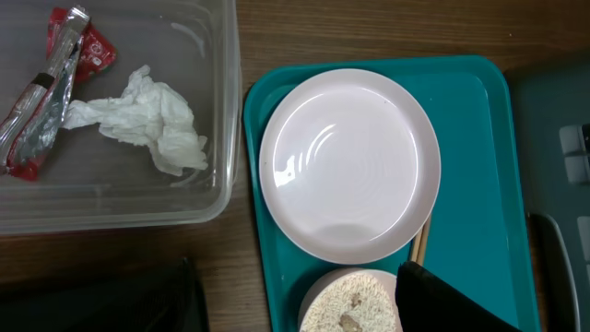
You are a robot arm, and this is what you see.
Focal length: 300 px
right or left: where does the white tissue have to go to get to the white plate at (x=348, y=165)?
right

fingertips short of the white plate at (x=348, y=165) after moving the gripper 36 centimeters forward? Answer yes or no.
no

